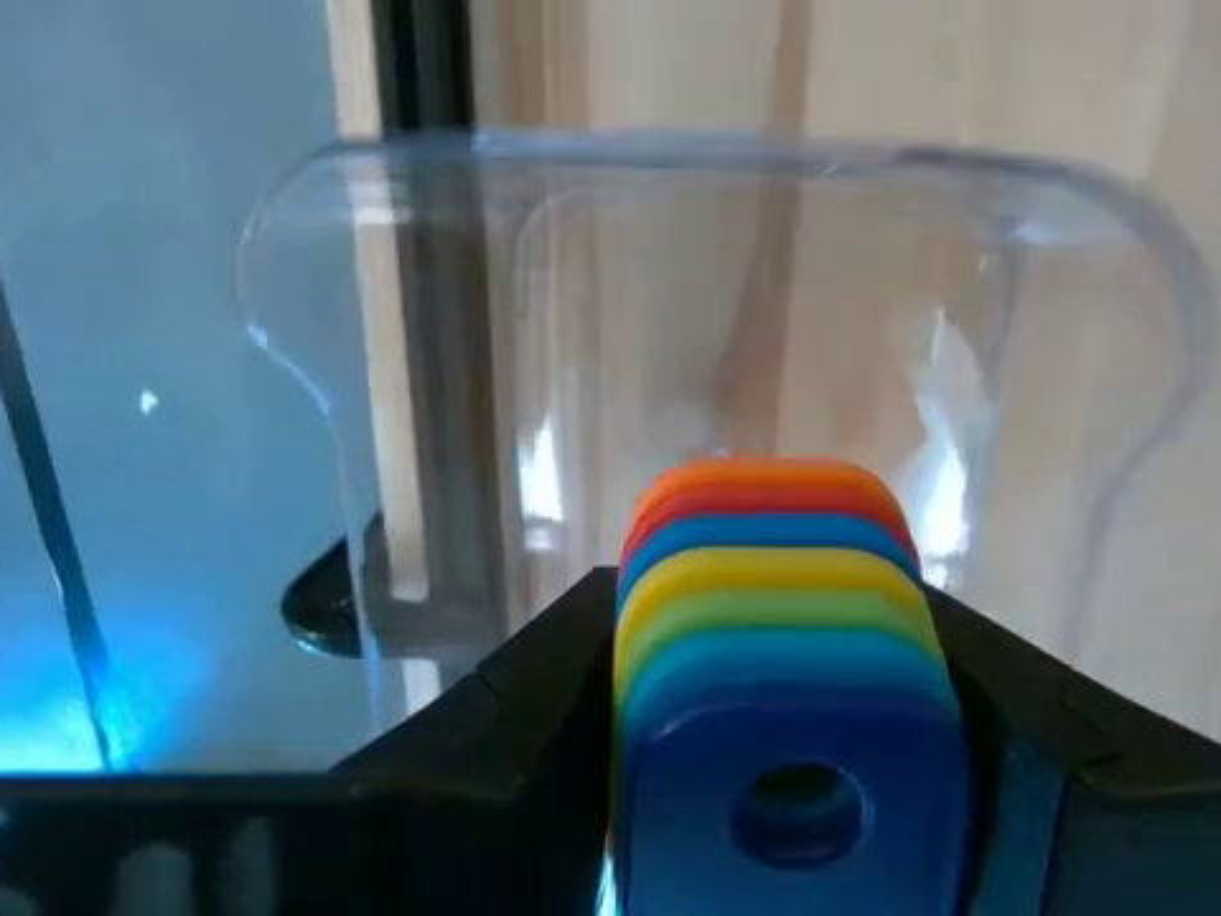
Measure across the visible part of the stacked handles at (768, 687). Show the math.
True span ≈ 3.1 cm
Opposite edges: (614, 687), (955, 687)
Span in the image = 955 - 614 = 341 px
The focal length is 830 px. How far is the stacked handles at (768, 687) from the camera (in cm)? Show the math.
Depth = focal length · true span / span in the image = 830 · 3.1 / 341 = 7.5 cm
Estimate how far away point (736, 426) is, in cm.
25.7
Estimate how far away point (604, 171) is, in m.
0.237
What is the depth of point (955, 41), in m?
0.206
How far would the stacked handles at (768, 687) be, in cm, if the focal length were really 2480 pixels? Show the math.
Depth = focal length · true span / span in the image = 2480 · 3.1 / 341 = 22.5 cm
